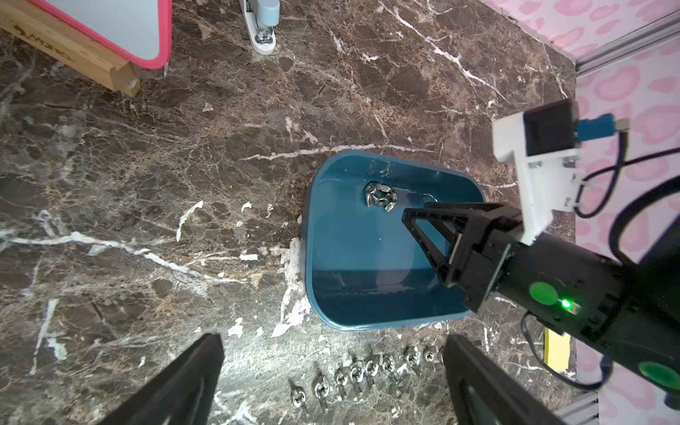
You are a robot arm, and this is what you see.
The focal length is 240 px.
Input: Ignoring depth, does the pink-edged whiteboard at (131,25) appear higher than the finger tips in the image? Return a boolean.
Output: True
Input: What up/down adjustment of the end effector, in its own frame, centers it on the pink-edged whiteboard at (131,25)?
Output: Up by 120 mm
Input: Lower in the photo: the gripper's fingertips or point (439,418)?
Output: Point (439,418)
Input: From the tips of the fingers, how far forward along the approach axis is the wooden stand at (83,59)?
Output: About 126 mm
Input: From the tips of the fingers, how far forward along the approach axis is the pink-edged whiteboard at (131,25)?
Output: About 126 mm
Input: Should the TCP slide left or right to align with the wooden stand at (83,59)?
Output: Left
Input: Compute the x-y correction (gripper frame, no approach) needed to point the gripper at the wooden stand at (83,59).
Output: Left by 169 mm, up by 102 mm
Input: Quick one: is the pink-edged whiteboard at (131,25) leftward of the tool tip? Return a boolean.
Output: True
